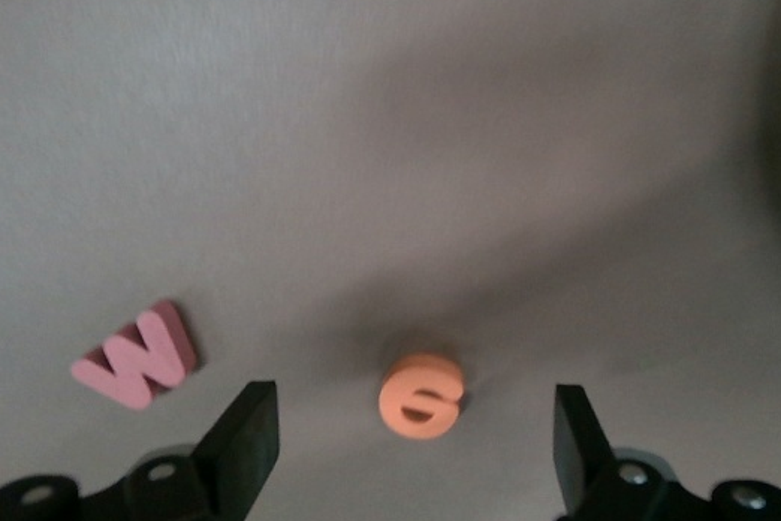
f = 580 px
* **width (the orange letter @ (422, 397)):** 0.026 m
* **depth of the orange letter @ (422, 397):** 0.181 m
